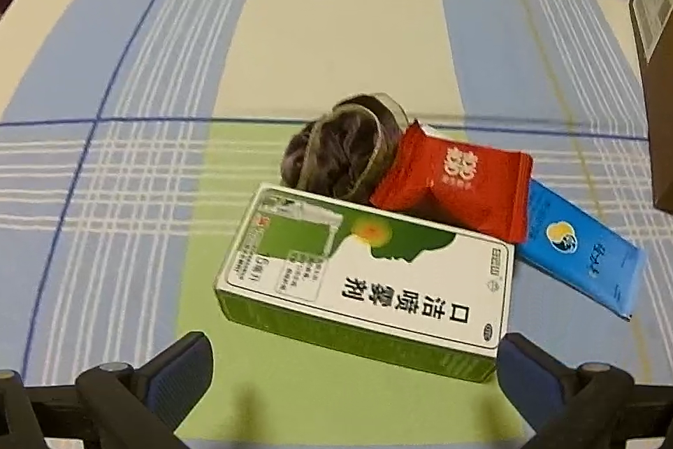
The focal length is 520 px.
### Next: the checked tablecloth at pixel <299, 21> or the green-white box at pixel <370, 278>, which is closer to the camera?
the green-white box

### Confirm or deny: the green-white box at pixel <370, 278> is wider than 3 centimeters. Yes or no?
yes

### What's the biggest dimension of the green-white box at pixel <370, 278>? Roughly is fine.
I'd put the green-white box at pixel <370, 278> at 11 centimeters.

